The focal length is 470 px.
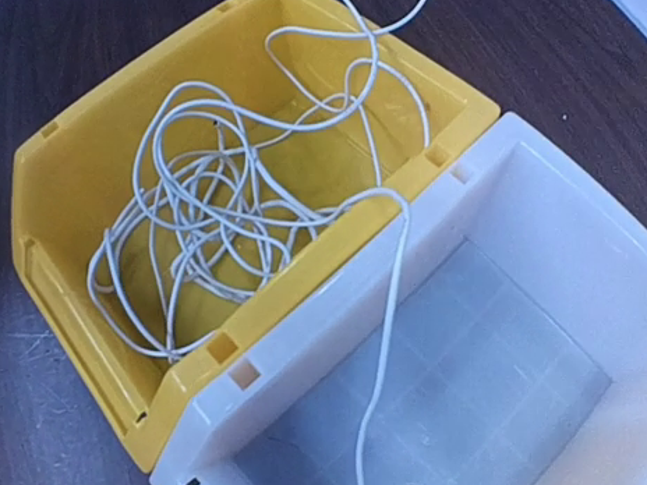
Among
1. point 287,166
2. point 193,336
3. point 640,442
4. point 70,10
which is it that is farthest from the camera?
point 70,10

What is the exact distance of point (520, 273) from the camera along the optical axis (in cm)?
19.9

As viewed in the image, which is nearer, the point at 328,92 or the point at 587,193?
the point at 587,193

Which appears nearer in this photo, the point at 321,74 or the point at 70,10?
the point at 321,74

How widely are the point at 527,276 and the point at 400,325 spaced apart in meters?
0.061

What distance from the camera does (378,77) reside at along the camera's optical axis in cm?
18.0

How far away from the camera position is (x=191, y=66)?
0.184 m

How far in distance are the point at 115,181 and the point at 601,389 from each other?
0.777 feet

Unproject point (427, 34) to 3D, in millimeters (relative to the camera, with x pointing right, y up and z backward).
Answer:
(68, 134, -281)

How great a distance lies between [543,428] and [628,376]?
0.147 ft

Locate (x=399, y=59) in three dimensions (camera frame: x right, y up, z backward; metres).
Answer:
(0.029, 0.069, -0.168)

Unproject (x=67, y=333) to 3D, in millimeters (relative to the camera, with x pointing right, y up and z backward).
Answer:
(-105, -37, -173)

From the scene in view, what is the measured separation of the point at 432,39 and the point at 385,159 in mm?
115

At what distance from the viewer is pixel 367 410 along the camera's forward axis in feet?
0.613

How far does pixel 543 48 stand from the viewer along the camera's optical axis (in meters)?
0.276

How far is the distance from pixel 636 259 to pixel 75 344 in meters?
0.210

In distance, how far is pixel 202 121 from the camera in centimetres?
20.9

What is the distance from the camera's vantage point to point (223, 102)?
187 millimetres

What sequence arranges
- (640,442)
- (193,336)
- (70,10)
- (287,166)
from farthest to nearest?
(70,10) → (287,166) → (193,336) → (640,442)

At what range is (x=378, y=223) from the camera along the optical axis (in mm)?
139

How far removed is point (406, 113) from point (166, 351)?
0.427ft

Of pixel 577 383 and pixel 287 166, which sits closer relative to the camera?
pixel 577 383

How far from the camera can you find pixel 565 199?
14.7 centimetres
